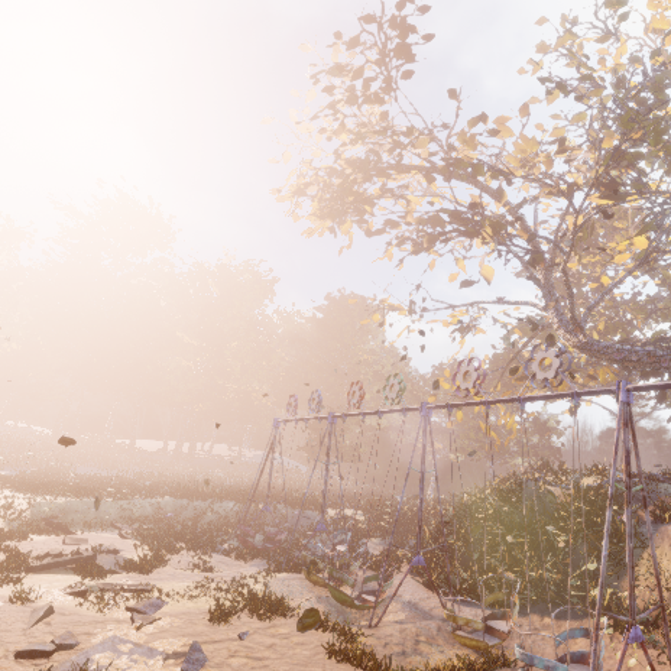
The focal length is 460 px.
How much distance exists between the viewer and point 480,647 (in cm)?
1083

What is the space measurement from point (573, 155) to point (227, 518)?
2823 centimetres

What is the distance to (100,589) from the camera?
42.2 feet

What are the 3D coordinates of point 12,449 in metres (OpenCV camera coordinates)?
(-36.29, 13.00, 52.14)

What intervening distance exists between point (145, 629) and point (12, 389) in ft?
230

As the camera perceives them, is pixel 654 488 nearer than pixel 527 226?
Yes

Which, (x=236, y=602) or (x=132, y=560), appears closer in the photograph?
(x=236, y=602)

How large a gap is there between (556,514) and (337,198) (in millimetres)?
22245

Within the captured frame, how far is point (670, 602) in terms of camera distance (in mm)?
12674

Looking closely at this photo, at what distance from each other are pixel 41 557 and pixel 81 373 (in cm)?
5514

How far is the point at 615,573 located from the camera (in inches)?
557

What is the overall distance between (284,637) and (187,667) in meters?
2.80

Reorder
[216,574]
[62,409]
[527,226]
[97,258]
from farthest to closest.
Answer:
[97,258], [62,409], [527,226], [216,574]

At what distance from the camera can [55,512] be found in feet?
75.1

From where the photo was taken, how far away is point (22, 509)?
21447mm

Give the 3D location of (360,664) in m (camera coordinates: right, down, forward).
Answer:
(0.54, 7.01, 9.35)

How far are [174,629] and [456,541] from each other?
1210 cm

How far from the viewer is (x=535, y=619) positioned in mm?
13805

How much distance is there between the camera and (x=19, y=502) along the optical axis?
22.6 metres

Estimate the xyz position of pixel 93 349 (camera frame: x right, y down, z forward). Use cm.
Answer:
(-3491, 230, 6771)

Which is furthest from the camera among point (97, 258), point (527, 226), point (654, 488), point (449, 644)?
point (97, 258)

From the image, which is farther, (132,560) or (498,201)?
(498,201)

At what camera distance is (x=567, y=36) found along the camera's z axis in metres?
21.5
